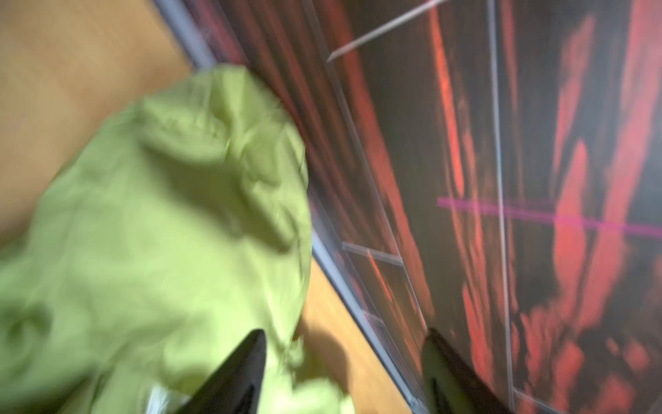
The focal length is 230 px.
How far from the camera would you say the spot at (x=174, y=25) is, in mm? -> 235 millimeters
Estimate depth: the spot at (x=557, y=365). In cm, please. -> 25.2 centimeters
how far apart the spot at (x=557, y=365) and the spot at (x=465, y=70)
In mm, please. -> 306 millimeters
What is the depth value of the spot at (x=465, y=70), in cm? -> 13.8 centimeters
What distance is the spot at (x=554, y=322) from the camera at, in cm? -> 21.5 centimeters
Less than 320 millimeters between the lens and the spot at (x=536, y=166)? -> yep
